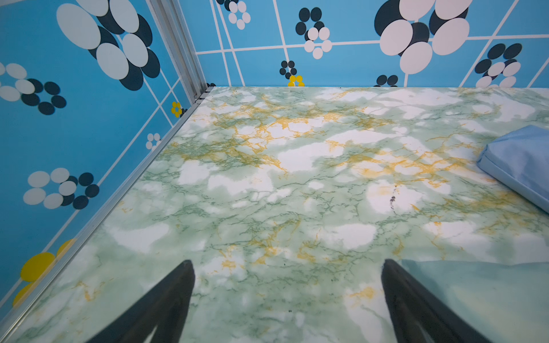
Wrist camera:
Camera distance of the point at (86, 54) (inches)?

The camera is 10.3 in from the point at (86, 54).

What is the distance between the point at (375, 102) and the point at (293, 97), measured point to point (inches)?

Looks like 6.0 in.

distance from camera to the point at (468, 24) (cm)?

Approximately 34.1 cm.

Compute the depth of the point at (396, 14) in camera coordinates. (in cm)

I'd say 34.8 cm.

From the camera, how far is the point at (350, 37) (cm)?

Maybe 38.1 cm.

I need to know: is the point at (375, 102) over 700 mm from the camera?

No.

